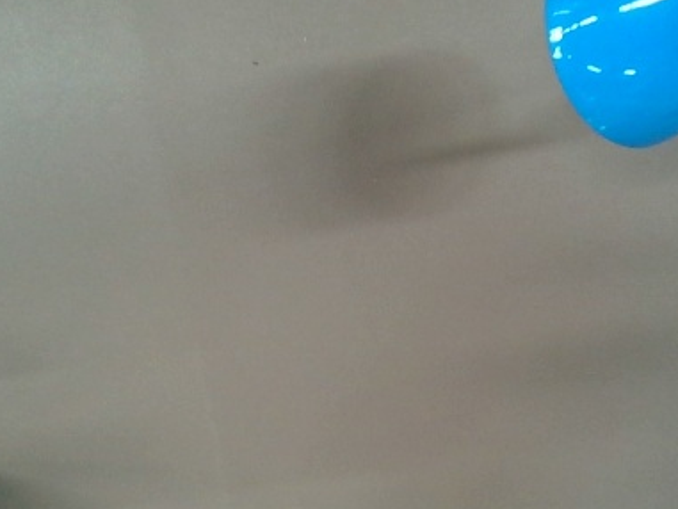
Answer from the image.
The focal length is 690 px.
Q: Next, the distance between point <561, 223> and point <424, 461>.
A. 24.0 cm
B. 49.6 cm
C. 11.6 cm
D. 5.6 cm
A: A
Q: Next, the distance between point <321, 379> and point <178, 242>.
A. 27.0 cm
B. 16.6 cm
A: B
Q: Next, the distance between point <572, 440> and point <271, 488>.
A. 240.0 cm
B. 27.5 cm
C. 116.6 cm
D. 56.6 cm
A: B
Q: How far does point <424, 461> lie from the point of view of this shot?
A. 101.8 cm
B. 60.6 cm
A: B
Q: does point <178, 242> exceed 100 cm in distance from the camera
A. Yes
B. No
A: B
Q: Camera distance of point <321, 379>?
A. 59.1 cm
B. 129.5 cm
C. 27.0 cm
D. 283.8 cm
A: A
